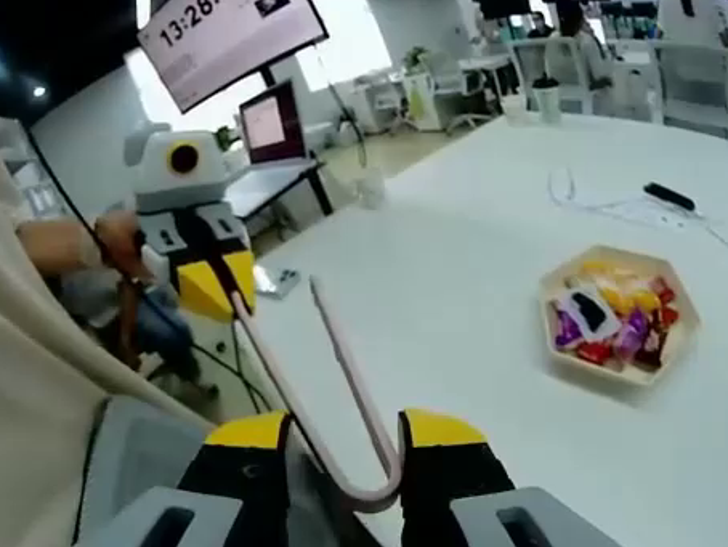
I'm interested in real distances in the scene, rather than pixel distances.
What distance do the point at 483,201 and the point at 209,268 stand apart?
1.893ft

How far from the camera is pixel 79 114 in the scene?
9.176 ft

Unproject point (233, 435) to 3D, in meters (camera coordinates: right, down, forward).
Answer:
(-0.037, 0.047, 0.084)

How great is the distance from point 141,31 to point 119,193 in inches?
146.30

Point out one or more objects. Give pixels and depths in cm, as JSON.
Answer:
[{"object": "clock screen", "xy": [230, 8], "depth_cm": 60.2}]

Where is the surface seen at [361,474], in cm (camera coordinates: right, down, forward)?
(0.0, 20.0, 29.7)

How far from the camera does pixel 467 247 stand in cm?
53.8

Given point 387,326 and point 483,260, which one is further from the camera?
point 483,260

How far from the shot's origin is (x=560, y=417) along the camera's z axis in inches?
10.57

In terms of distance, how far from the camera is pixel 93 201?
3288mm

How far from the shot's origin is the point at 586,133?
2.461 ft

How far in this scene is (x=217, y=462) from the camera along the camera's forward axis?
6.8cm

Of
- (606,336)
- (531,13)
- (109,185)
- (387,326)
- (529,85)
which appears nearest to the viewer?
(606,336)

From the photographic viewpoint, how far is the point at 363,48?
15.245ft

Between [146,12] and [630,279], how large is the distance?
147.28 inches

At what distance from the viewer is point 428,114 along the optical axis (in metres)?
3.720

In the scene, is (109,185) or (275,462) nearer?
(275,462)

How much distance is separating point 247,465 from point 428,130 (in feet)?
14.387
